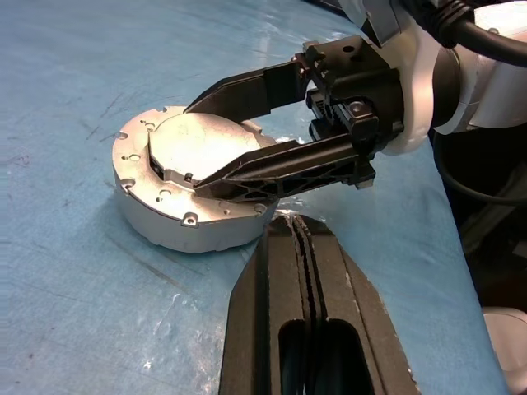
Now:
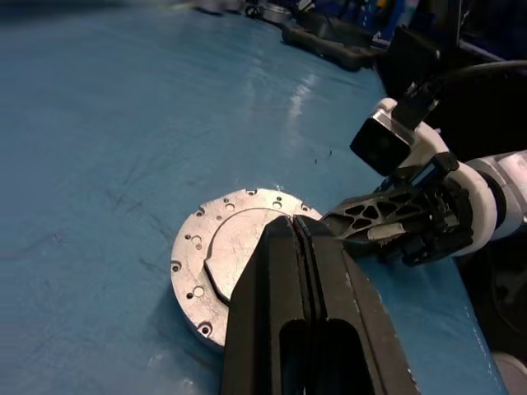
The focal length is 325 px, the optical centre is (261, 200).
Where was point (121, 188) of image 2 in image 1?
[96, 121]
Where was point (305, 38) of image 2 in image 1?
out of view
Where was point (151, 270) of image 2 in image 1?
[117, 191]
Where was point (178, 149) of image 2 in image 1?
[161, 89]
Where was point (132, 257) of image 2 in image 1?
[99, 179]
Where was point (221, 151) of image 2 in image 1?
hidden
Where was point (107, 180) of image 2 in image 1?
[83, 113]
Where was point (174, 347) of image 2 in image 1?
[129, 258]
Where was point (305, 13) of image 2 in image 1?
out of view
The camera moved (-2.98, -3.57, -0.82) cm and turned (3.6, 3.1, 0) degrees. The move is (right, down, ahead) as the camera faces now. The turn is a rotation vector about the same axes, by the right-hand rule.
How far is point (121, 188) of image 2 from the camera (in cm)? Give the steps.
Match in image 1: (96, 121)
Lens distortion: small
Without the rotation = (96, 121) rotated by (-3.6, -3.1, 0) degrees = (76, 140)
Shift in y = 140 - 188 = -48 px
Pixels from centre = 140 - 200 = -60 px
Depth = (focal length × move down - pixels from centre × move ahead) / shift = (325 × (-3.57) - (-60) × (-0.82)) / (-48) = (-1160.25 - 49.2) / (-48) = -1209.45 / (-48) = 25.2 cm
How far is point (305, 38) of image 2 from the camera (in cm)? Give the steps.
Match in image 1: out of view, so can't triangulate
Depth ≈ 75.8 cm
